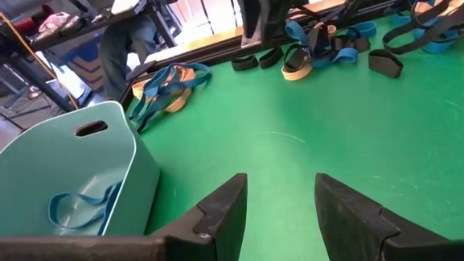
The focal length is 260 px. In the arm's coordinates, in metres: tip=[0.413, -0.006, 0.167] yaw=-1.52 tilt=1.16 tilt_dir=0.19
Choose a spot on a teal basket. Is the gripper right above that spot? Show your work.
Teal basket: at (81, 152)
Where the gripper would land: below the image
Error right in the image ≈ -0.335 m
Error up in the image ≈ 0.203 m
Image right, in the arm's axes = (cos(yaw), sin(yaw)) = (cos(-1.52), sin(-1.52)) = (0.051, -0.999)
Image up, in the arm's axes = (-sin(yaw), cos(yaw)) = (0.999, 0.051)
Move = error right * image right + error up * image up = -0.335 * (0.051, -0.999) + 0.203 * (0.999, 0.051) = (0.186, 0.345) m
Target = tip + move = (0.413, -0.006) + (0.186, 0.345) = (0.599, 0.339) m
Length of the move = sqrt(0.186^2 + 0.345^2) = 0.392 m
Lined up (within 0.02 m)? 0.392 >= 0.02, so no
